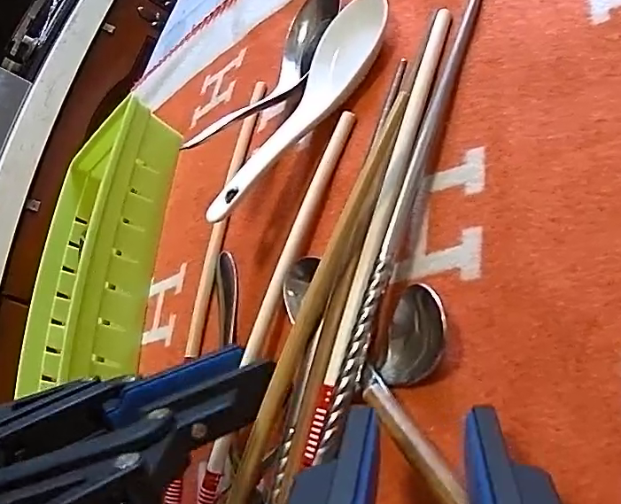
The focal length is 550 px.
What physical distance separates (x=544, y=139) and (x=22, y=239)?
485mm

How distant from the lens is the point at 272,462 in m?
0.167

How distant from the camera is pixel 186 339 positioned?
0.257m

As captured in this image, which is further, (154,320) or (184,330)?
(154,320)

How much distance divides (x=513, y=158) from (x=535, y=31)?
0.052m

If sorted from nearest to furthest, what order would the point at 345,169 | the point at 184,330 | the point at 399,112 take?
1. the point at 399,112
2. the point at 345,169
3. the point at 184,330

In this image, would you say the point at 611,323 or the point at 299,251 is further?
the point at 299,251

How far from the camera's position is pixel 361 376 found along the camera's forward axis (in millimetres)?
154

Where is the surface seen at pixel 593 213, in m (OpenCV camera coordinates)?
(0.073, -0.011, 0.126)

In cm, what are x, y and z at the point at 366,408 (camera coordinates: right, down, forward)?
(1.2, 3.5, 11.7)

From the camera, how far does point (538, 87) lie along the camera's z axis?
154 millimetres

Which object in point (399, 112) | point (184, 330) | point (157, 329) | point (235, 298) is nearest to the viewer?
point (399, 112)

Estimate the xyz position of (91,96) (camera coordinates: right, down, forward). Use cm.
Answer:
(-25.2, -17.3, 56.0)

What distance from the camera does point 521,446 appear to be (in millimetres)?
119

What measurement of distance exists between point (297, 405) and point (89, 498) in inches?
2.96

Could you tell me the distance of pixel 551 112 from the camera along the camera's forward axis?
0.483ft

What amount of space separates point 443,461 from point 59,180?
1.669 feet

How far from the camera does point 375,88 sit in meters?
0.216

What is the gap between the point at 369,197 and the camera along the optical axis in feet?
0.592

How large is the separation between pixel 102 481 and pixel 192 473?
109mm

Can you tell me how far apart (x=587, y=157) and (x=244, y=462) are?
144 millimetres

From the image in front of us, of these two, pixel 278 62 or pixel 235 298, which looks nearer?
pixel 235 298

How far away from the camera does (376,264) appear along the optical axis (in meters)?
0.164
